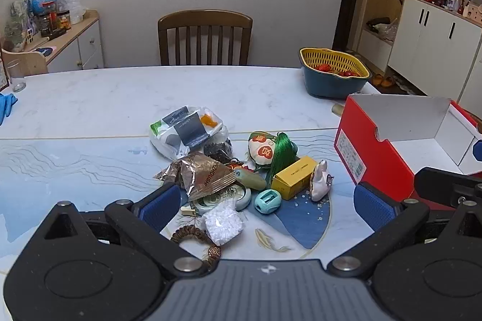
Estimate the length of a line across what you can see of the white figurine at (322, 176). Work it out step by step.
Actual size ≈ 5.9 cm
Endpoints: (316, 201), (327, 162)
Apparent size = √((327 - 316)² + (201 - 162)²) = 41 px
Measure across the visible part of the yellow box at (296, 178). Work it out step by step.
Actual size ≈ 4.2 cm
Endpoints: (288, 166), (303, 189)
Apparent size = √((303 - 288)² + (189 - 166)²) = 27 px
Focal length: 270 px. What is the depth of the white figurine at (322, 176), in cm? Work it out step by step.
Distance = focal length × actual size / apparent size = 270 × 5.9 / 41 = 38.9 cm
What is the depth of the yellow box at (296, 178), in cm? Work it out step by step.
Distance = focal length × actual size / apparent size = 270 × 4.2 / 27 = 42.0 cm
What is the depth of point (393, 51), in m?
2.604
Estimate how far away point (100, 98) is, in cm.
54.0
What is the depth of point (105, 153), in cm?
40.6
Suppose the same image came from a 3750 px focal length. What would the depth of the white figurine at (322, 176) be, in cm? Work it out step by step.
Distance = focal length × actual size / apparent size = 3750 × 5.9 / 41 = 539.6 cm
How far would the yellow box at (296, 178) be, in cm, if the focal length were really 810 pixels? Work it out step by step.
Distance = focal length × actual size / apparent size = 810 × 4.2 / 27 = 126.0 cm
